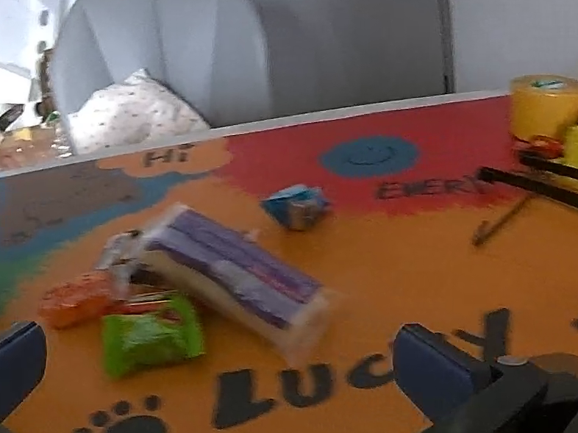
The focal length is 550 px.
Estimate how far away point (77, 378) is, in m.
0.324
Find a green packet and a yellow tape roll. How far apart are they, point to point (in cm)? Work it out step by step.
Green packet: at (152, 335), depth ~ 31.2 cm
Yellow tape roll: at (546, 104), depth ~ 44.3 cm
Gap across the image ~ 38.4 cm
Depth gap = 44.3 - 31.2 = 13.1 cm
Straight-line distance = sqrt(gap across the image**2 + depth gap**2) = sqrt(38.4**2 + 13.1**2) = 40.6 cm
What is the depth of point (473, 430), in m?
0.067
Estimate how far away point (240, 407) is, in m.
0.282
